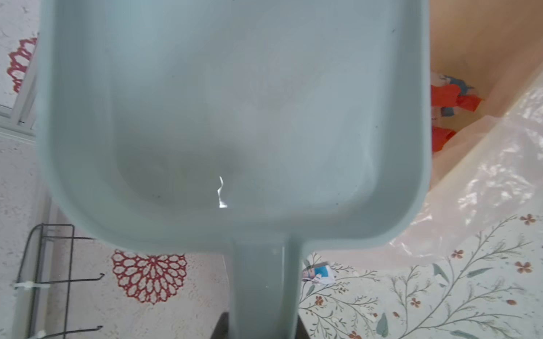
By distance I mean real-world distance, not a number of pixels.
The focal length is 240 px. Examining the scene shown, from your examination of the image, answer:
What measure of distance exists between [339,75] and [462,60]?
0.26 m

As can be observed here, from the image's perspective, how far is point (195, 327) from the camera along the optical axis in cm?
50.8

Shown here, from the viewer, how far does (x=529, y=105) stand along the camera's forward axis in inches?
5.44

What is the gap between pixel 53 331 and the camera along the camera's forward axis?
0.31 metres

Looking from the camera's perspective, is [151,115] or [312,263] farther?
[312,263]

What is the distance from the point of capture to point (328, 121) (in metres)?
0.10

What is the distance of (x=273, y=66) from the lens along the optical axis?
9.6 cm

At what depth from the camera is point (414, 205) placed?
0.08 m

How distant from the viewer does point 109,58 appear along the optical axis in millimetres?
79

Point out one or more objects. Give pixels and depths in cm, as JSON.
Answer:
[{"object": "pale blue dustpan", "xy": [232, 102], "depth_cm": 9.4}]

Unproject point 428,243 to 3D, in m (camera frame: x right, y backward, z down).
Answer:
(0.100, -0.158, 0.045)

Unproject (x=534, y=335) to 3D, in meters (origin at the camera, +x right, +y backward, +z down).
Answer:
(0.301, -0.286, 0.179)

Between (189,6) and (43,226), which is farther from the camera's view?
(43,226)

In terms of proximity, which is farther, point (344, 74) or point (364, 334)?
point (364, 334)

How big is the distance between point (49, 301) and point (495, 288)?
0.61m

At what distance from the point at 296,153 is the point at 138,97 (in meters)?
0.06

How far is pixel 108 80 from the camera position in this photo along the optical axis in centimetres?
7.8

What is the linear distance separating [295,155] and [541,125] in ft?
0.45
